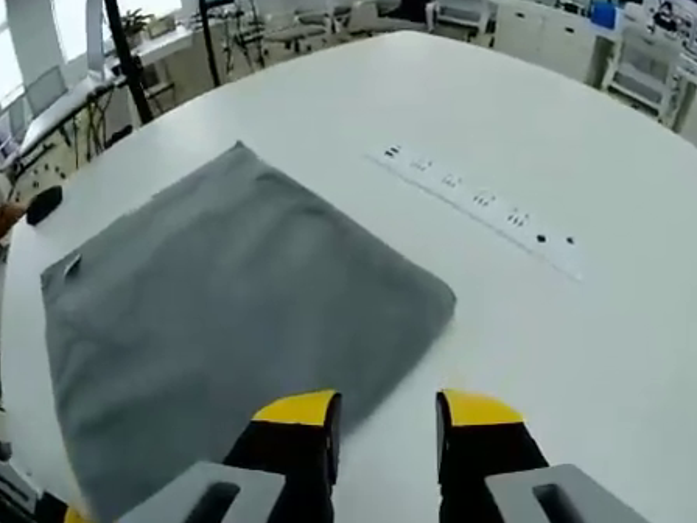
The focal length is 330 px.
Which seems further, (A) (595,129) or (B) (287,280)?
(A) (595,129)

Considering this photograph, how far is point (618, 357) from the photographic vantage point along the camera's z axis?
19.3cm

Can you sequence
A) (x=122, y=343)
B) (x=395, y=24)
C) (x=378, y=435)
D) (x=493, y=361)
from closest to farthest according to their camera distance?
(x=378, y=435) < (x=493, y=361) < (x=122, y=343) < (x=395, y=24)

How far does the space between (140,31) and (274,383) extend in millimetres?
3225

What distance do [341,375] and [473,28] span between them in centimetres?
289.8

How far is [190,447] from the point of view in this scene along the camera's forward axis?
193mm

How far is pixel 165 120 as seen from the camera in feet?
1.821

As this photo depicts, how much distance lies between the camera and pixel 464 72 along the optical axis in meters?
0.571

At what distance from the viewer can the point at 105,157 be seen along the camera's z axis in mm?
501

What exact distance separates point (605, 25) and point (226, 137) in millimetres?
3267

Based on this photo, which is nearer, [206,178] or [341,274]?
[341,274]

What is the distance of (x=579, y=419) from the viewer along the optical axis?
0.567ft

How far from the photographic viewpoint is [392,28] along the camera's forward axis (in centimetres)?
204.6

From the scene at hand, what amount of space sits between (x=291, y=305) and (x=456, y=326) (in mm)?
131

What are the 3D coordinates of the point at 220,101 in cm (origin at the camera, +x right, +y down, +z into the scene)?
(-26.4, -31.3, 56.6)

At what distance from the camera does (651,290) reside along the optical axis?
8.77 inches

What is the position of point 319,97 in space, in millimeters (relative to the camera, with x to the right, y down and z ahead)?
(-55, -283, 519)

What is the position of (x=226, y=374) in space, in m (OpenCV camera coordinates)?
(-0.095, 0.087, 0.230)

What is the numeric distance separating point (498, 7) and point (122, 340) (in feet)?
9.963

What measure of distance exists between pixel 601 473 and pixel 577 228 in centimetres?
24.5

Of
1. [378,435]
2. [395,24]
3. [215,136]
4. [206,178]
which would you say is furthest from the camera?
[395,24]

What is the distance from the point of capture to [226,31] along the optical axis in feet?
5.674

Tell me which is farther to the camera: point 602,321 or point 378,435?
point 602,321
